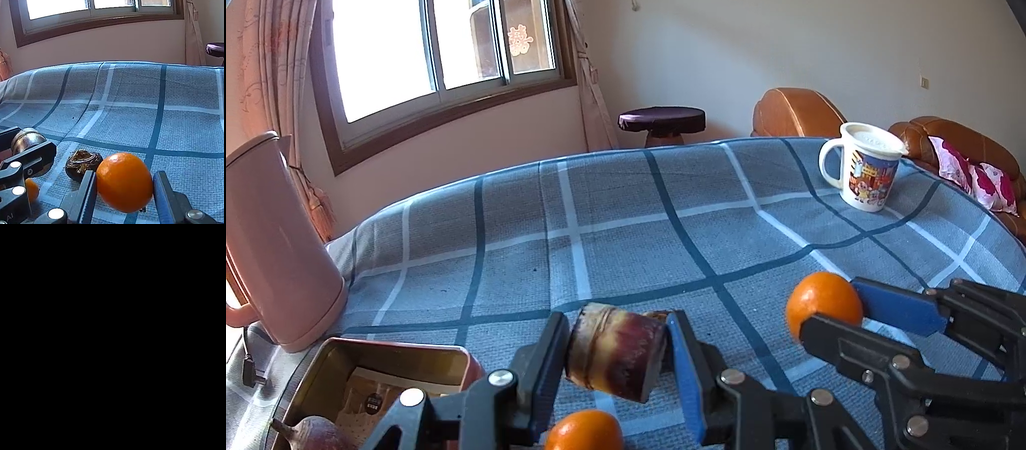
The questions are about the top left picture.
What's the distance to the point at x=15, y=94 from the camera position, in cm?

46.3 cm

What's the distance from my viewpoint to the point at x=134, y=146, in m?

0.254 m

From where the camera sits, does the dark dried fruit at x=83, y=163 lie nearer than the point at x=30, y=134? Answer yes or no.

no

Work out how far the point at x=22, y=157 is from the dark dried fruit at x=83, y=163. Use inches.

3.2 in

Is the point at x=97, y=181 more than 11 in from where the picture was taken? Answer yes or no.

no

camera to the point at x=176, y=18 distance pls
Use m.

1.951 m

